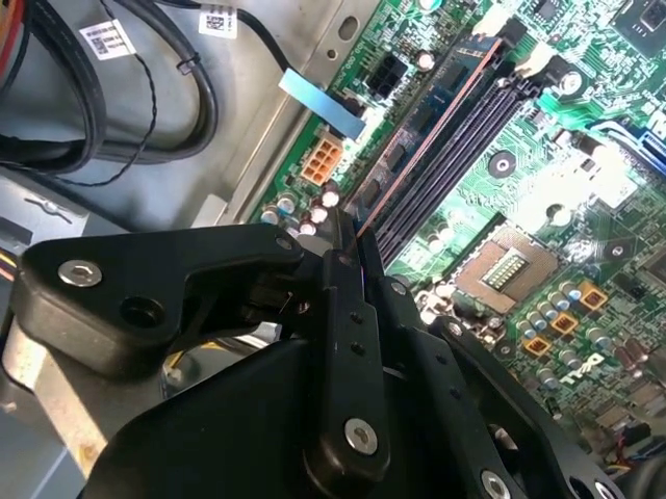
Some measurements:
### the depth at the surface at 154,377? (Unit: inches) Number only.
2.7

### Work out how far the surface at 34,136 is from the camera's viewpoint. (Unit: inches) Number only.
7.5

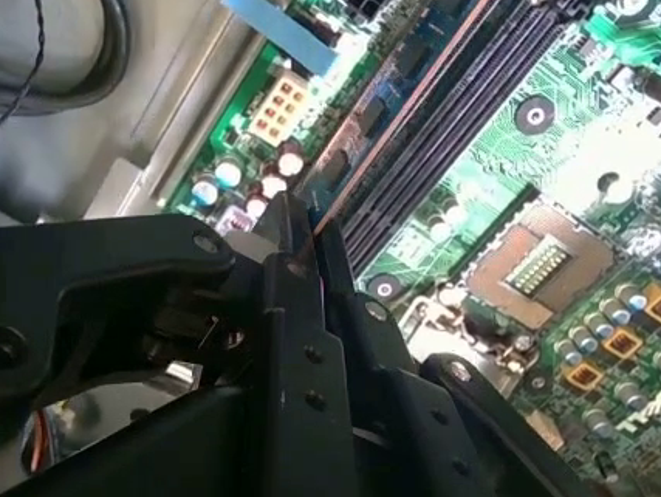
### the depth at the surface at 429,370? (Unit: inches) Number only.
4.6

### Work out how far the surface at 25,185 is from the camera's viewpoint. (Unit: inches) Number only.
8.2

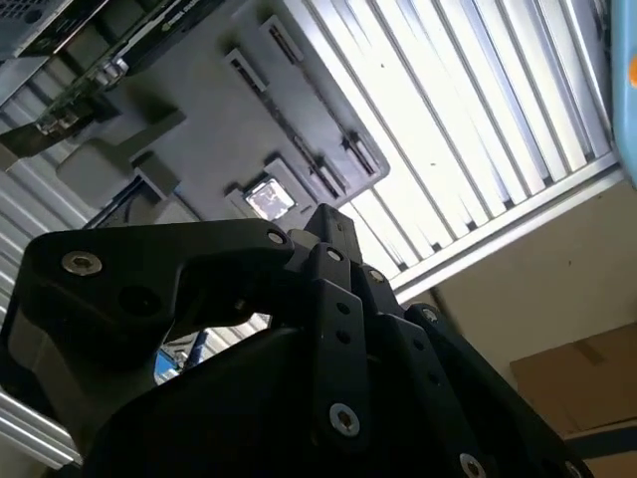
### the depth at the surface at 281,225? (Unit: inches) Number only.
14.6

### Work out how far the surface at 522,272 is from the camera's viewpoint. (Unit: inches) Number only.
53.4

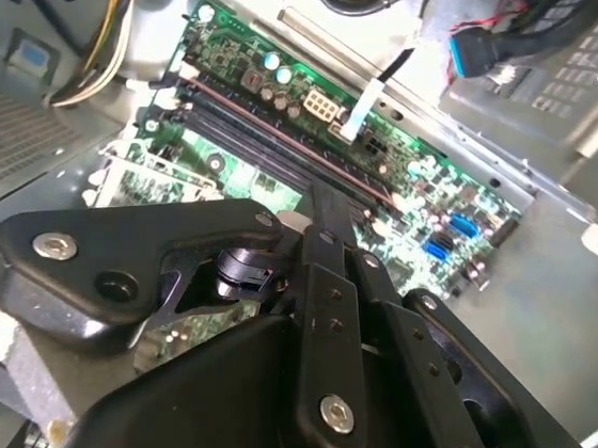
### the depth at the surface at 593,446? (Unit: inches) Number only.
6.3

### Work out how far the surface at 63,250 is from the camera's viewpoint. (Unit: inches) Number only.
2.8

